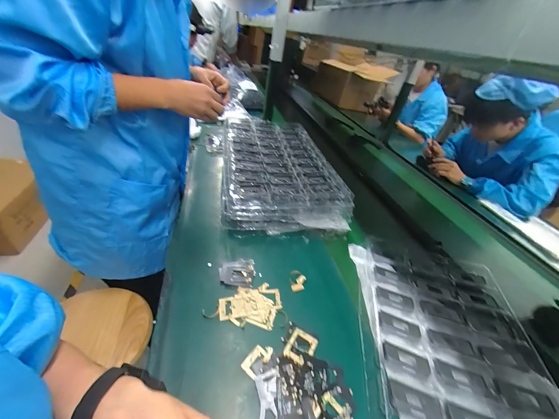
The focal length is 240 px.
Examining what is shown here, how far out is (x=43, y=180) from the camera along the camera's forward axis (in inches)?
18.76

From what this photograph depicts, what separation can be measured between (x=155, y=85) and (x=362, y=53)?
172.6cm

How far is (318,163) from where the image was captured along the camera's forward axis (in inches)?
28.24

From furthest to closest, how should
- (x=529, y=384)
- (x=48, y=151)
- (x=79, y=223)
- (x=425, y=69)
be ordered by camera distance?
1. (x=425, y=69)
2. (x=79, y=223)
3. (x=48, y=151)
4. (x=529, y=384)

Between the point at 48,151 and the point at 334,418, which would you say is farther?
the point at 48,151

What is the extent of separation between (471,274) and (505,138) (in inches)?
29.62

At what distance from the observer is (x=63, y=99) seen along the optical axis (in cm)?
34.3

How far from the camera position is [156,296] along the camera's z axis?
0.723 meters

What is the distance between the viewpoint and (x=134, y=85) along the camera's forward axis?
42.3cm

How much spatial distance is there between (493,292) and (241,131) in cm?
82.5

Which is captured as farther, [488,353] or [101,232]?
[101,232]

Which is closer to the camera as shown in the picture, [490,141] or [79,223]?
[79,223]

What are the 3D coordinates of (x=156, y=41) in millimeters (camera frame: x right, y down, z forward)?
(-220, -300, 422)

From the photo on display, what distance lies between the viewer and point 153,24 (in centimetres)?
41.8

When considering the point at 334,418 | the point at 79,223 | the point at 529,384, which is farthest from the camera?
the point at 79,223

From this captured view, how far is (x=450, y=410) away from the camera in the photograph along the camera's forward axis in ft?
1.120

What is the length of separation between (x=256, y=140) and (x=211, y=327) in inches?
22.65

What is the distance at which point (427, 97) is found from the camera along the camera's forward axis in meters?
1.469

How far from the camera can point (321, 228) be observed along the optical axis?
60.1cm

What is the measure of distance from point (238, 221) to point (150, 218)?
0.819ft

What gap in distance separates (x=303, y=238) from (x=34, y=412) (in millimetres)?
485

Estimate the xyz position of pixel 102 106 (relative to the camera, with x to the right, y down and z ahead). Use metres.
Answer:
(-0.289, -0.168, 0.388)

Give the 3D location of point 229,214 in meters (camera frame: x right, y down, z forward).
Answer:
(-0.112, 0.012, 0.534)
